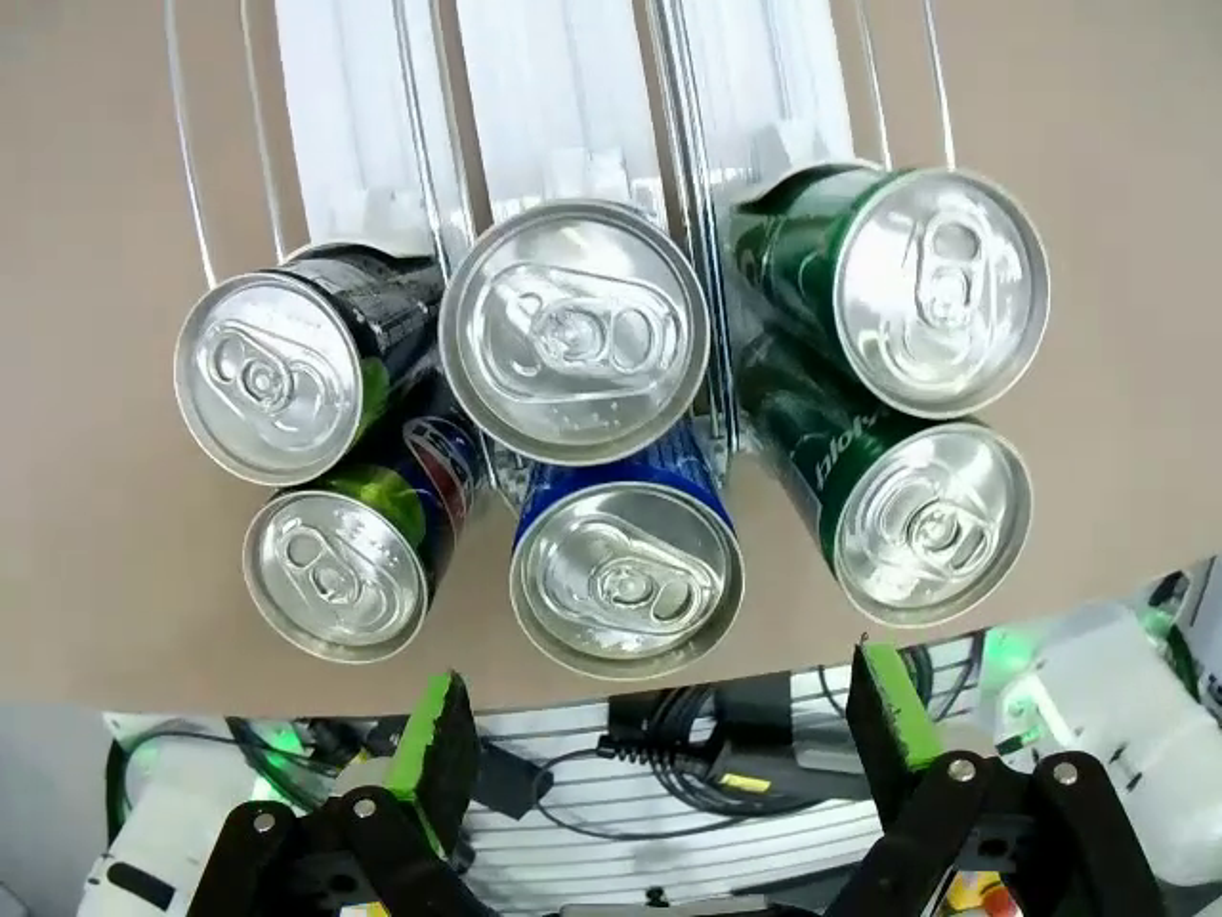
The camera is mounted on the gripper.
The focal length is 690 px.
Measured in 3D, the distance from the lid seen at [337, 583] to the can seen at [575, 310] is 0.10 meters.
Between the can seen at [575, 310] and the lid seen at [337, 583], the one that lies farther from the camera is the lid.
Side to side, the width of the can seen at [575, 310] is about 0.05 meters.
